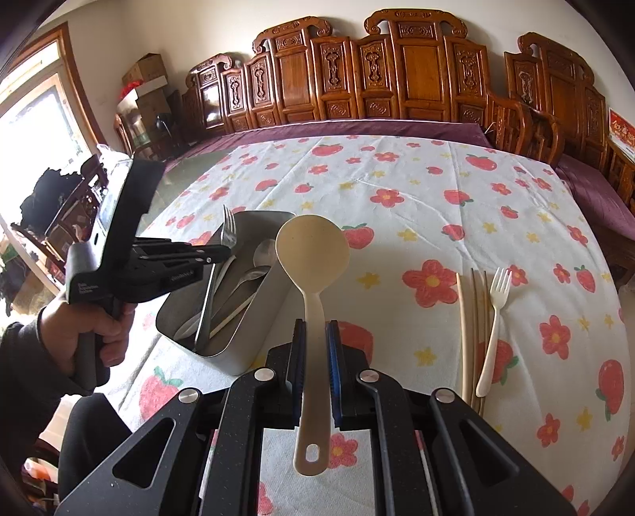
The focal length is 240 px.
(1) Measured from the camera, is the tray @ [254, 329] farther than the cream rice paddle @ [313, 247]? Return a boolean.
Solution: True
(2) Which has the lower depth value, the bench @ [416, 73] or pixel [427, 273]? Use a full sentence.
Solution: Looking at the bench @ [416, 73] and pixel [427, 273], what sits nearer the lens is pixel [427, 273].
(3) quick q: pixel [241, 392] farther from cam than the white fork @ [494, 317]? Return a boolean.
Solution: False
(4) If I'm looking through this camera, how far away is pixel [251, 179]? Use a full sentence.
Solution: The picture puts pixel [251, 179] at a depth of 54.4 cm.
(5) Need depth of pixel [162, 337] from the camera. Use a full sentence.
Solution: The distance from the camera to pixel [162, 337] is 28.5 cm.
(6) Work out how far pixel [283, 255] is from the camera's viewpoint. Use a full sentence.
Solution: From where the picture was taken, pixel [283, 255] is about 16.4 cm away.
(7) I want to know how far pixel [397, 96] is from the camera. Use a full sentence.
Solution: The estimated depth of pixel [397, 96] from the camera is 94.8 cm.
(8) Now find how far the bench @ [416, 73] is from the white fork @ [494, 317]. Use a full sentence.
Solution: From the white fork @ [494, 317] to the bench @ [416, 73] it is 120.7 cm.
